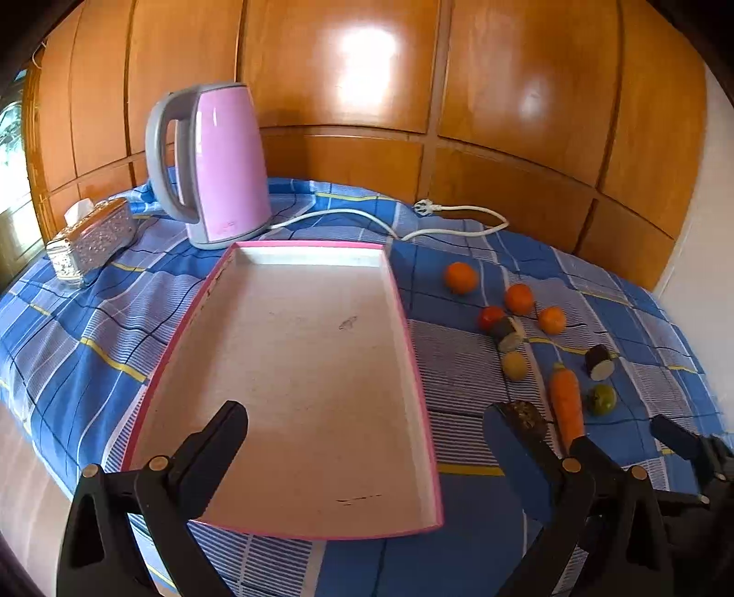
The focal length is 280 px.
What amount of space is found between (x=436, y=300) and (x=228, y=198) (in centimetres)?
30.4

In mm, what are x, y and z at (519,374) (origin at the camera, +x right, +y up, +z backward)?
(141, -49, -225)

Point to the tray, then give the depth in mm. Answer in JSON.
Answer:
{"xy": [298, 368], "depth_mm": 220}

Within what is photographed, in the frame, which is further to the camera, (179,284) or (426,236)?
(426,236)

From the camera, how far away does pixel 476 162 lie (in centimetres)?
44.1

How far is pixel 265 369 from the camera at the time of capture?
0.702 feet

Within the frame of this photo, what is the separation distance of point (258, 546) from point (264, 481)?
44 mm

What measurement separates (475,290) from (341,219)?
23.1 centimetres

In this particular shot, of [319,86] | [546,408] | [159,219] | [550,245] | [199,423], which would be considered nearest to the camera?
[199,423]

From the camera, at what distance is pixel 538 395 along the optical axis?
220 millimetres

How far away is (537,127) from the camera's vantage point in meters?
0.365

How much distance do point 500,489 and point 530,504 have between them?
12.1 centimetres

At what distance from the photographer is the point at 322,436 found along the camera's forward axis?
0.177 meters

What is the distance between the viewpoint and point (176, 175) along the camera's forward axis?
282 millimetres

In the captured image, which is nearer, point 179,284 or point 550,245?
point 179,284

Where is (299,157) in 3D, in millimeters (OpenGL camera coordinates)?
(-127, 320, -479)

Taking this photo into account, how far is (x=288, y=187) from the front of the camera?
493 mm

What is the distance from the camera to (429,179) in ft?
1.589
